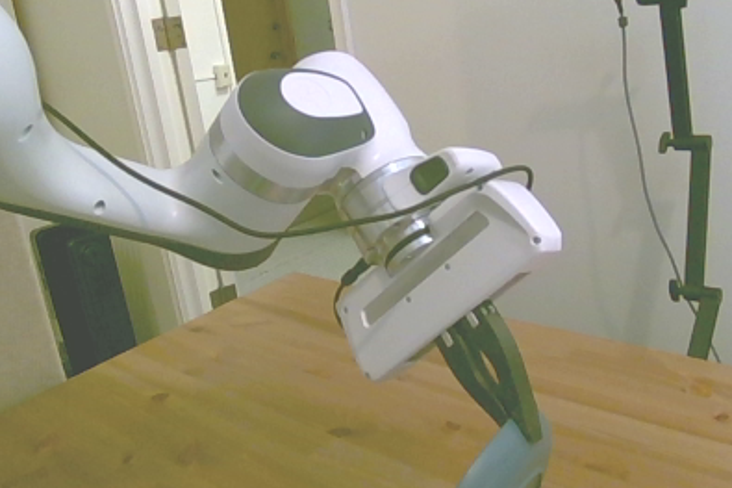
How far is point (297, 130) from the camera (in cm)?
50.6
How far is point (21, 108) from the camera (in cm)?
42.1
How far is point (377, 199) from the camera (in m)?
0.555
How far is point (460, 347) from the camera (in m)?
0.542
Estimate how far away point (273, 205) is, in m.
0.540
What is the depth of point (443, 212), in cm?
53.7
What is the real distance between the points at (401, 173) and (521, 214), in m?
0.101
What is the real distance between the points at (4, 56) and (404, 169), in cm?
28.0
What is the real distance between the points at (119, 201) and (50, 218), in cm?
4.6
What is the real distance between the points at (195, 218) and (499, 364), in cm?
25.4
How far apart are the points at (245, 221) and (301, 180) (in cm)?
5.9
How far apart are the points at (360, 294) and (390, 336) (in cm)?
4.4
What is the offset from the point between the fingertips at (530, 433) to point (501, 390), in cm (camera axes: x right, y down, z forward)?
-2.1, -3.0, 0.3
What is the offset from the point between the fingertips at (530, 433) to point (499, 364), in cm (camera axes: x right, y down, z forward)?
-2.2, -4.8, 0.5
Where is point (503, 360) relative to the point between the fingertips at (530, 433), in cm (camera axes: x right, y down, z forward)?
-1.9, -5.1, 0.3
